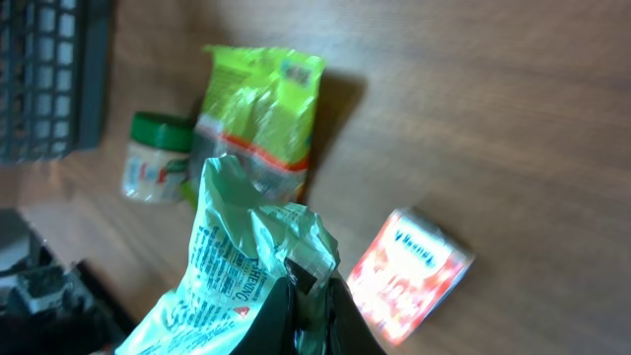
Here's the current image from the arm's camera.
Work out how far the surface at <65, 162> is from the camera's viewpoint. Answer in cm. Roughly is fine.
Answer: 58cm
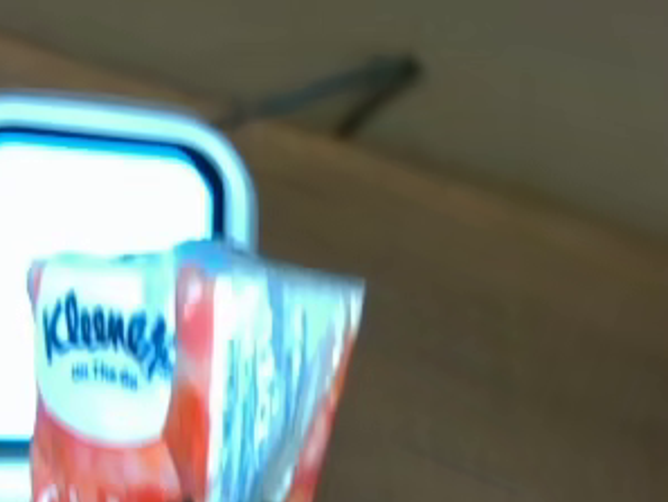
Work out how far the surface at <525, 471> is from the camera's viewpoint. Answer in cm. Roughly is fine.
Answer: 30cm
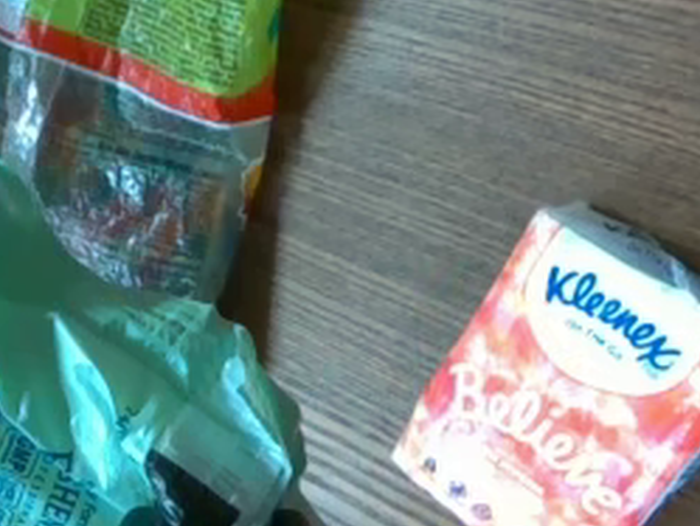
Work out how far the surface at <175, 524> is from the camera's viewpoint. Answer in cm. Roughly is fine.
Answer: 9cm
